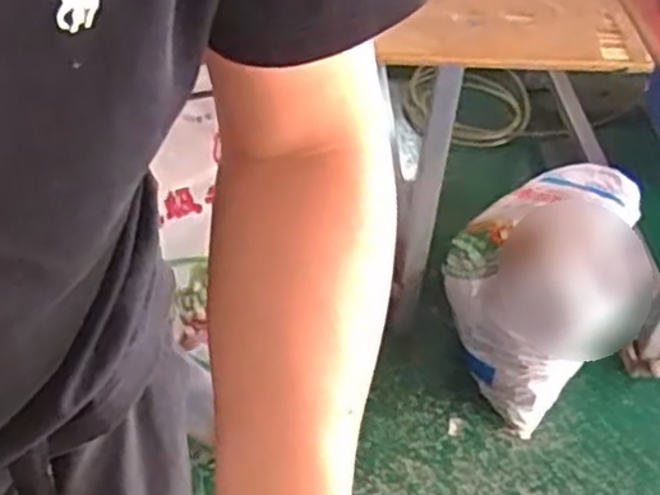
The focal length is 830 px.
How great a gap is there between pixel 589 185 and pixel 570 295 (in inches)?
11.63

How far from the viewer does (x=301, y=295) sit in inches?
15.33

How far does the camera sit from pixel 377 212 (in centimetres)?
41.7

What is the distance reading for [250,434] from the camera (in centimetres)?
39.4

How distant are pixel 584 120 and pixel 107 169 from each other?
79.17 inches

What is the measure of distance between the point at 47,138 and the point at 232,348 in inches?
6.24

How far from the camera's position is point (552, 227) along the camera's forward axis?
5.629ft

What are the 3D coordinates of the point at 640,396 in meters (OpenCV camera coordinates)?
(0.626, 0.300, 1.671)

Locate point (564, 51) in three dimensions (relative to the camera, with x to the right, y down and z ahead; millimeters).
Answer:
(331, -276, 1169)

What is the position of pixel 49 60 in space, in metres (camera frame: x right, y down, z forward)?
(-0.091, -0.060, 0.267)

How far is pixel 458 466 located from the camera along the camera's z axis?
1.546 meters

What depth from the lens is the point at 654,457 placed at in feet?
5.185

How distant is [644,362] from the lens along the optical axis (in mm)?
1702

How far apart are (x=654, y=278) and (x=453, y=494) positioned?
23.88 inches

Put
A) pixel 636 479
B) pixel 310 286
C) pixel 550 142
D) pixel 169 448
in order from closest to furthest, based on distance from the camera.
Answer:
pixel 310 286 < pixel 169 448 < pixel 636 479 < pixel 550 142

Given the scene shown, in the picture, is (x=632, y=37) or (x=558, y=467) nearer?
(x=632, y=37)

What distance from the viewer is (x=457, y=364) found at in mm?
1676

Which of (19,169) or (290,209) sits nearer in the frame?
(19,169)

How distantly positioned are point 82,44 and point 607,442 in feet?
5.039

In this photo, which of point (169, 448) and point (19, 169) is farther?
point (169, 448)

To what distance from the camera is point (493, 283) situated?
1592 mm

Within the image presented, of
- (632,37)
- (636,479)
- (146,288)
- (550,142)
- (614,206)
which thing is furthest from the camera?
(550,142)

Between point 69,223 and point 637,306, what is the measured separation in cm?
153.5
